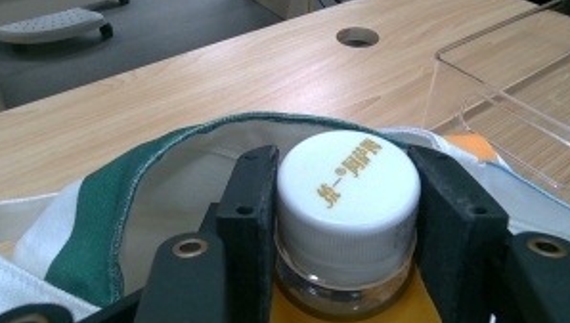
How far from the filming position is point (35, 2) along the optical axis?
1.19 m

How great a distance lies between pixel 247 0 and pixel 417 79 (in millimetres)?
1789

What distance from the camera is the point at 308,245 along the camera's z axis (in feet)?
0.24

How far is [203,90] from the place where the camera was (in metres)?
0.40

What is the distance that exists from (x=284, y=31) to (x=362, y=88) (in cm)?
14.7

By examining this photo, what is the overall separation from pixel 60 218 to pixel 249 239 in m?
0.11

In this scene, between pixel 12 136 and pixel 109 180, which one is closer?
pixel 109 180

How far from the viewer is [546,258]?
61 mm

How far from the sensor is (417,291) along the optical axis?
0.08 m

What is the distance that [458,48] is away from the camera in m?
0.30

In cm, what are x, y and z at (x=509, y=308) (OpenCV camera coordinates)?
(3.6, 2.3, 6.4)

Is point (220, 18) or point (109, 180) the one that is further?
point (220, 18)

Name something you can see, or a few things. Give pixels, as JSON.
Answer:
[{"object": "white cap", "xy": [349, 193]}]

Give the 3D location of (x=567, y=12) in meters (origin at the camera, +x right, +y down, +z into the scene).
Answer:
(0.271, -0.143, 0.384)

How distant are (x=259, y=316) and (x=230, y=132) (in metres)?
0.06

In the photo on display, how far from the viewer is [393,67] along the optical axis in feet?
1.39

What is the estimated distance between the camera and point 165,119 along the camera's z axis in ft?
1.22

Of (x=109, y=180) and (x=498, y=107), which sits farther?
(x=498, y=107)
